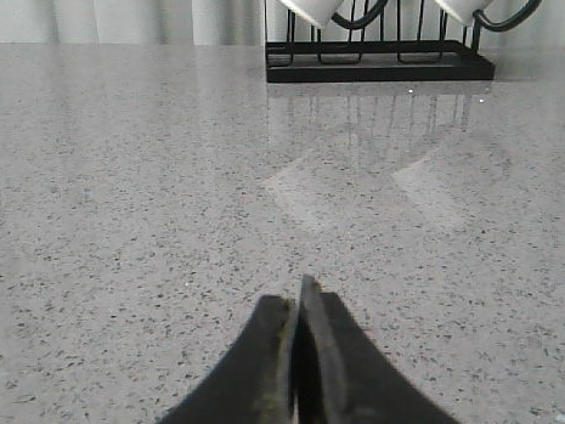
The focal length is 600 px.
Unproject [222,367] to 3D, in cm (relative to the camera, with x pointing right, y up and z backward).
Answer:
(-0.8, -2.2, -8.5)

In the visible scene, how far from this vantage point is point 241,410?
0.073 m

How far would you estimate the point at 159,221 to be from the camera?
0.328 metres

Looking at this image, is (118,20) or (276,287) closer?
(276,287)

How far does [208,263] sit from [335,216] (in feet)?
0.265

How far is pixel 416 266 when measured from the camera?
11.26 inches

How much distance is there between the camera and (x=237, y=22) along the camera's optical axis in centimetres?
74.2

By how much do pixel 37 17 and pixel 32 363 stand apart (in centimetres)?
62.4

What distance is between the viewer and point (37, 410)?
20.8 cm

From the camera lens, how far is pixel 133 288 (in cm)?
27.1

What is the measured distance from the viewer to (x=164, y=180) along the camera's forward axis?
377 mm

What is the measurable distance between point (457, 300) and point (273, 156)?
0.190 meters

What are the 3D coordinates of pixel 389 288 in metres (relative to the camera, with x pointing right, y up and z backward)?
(0.048, -0.034, -0.270)

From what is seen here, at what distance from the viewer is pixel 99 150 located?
42.4 cm

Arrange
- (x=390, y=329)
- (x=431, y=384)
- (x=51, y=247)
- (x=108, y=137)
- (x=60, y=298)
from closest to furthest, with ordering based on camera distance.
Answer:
(x=431, y=384), (x=390, y=329), (x=60, y=298), (x=51, y=247), (x=108, y=137)

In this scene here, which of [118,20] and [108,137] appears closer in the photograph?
[108,137]

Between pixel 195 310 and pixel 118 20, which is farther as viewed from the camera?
pixel 118 20

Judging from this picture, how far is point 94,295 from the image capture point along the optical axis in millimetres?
266

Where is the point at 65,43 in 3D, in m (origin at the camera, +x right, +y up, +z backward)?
(-0.267, 0.208, -0.743)

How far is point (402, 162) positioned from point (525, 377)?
8.17 inches

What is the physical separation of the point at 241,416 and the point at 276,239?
0.238 meters

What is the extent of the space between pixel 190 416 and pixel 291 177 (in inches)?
12.27

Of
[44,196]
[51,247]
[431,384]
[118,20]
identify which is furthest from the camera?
[118,20]
